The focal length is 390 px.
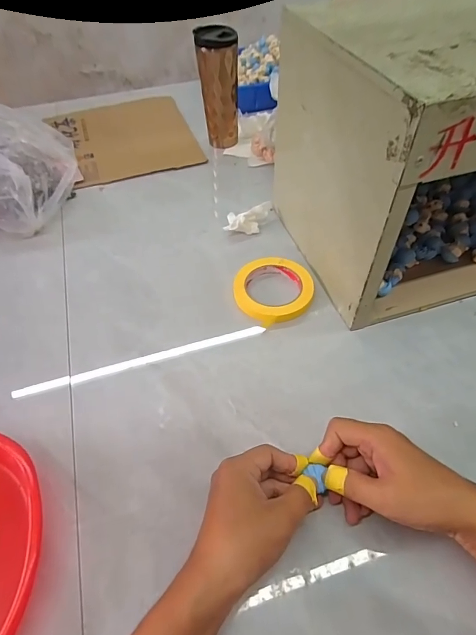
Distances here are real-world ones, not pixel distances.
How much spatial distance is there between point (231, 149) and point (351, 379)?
560mm

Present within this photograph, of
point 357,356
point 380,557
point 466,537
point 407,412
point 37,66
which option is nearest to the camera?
point 466,537

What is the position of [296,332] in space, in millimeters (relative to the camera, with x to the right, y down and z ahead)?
(76, 19, 506)

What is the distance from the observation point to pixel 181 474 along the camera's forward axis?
1.322 ft

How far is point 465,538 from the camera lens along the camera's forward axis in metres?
0.32

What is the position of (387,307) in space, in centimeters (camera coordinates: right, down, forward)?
(19.5, -1.3, 51.2)

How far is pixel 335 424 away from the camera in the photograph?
0.37 meters

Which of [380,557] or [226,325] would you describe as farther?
[226,325]

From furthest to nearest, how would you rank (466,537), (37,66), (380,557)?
1. (37,66)
2. (380,557)
3. (466,537)

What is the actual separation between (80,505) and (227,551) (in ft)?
0.58

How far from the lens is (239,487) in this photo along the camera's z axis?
1.048 ft

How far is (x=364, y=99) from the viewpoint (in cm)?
36.0

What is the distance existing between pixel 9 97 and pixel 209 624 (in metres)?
2.13

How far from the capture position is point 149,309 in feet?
1.77

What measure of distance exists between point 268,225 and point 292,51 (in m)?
0.24

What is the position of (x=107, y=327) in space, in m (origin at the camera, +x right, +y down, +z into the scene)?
(-0.175, 0.014, 0.524)

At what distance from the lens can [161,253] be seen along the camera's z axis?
0.61 m

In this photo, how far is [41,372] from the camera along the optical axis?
1.578 ft

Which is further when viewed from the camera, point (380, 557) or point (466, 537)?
point (380, 557)

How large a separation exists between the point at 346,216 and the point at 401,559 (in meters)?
0.35

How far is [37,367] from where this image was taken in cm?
48.6

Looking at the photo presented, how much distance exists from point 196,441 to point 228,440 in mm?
34

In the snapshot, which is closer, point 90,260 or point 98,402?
point 98,402
